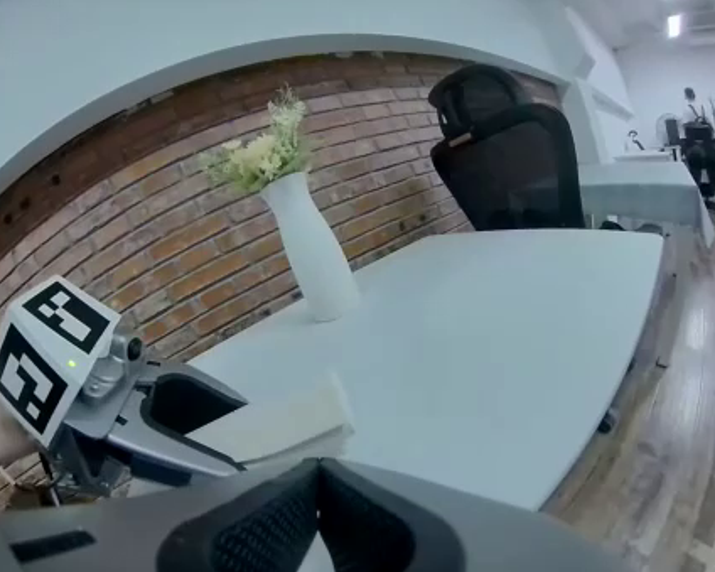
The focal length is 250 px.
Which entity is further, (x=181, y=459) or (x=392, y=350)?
(x=392, y=350)

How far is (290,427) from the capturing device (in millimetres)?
163

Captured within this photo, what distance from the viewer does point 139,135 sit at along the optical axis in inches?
20.71

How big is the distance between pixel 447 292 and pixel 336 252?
183mm

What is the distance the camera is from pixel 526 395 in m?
0.164

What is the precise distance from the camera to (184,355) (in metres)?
0.616

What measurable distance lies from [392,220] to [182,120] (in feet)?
2.402

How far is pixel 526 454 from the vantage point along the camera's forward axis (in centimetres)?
12.2

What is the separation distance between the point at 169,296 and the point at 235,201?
32.5 cm

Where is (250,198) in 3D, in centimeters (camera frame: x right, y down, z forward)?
(-29.9, -26.1, 69.2)

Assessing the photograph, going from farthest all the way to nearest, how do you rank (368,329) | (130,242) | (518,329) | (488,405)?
1. (130,242)
2. (368,329)
3. (518,329)
4. (488,405)

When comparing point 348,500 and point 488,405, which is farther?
point 488,405

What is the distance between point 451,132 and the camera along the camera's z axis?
675 mm

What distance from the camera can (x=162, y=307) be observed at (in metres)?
0.584

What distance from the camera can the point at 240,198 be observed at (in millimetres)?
678

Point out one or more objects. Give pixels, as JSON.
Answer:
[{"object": "case", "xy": [275, 419]}]

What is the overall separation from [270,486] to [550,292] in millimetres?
344

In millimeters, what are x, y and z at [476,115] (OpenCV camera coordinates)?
(310, -441, 600)
